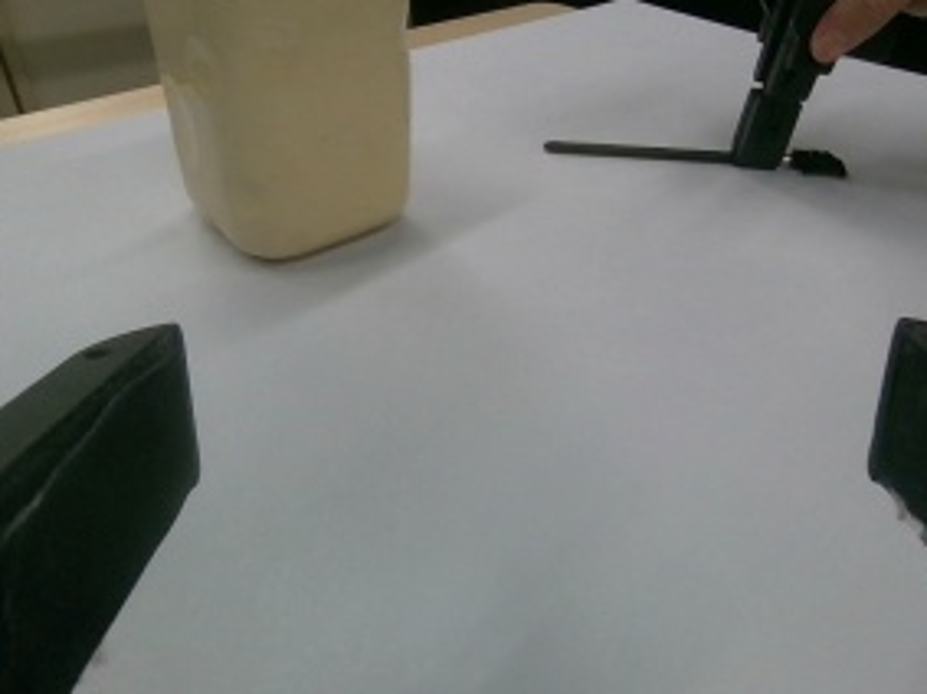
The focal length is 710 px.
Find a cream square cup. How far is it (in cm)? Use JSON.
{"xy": [280, 90], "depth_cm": 24.8}
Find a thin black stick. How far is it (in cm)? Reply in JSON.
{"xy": [637, 155], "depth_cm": 39.1}
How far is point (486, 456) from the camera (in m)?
0.22
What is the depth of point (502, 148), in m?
0.40
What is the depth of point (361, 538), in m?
0.19
